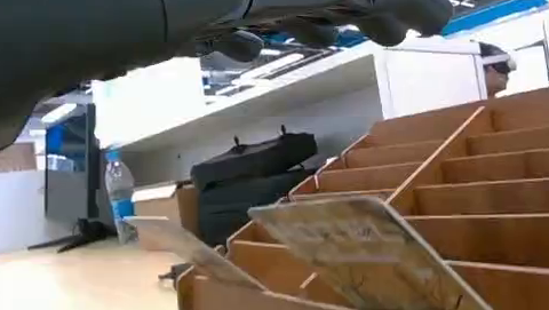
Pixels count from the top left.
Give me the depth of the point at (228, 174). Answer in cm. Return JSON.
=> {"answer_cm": 78.7}
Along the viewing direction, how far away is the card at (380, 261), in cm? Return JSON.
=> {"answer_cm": 12.0}
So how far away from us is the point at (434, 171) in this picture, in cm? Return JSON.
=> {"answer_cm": 23.3}
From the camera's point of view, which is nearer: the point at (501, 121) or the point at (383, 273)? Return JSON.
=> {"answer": "point at (383, 273)"}
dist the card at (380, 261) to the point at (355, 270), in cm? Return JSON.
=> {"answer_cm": 1.5}
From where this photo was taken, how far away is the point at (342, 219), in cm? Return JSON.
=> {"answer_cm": 11.2}
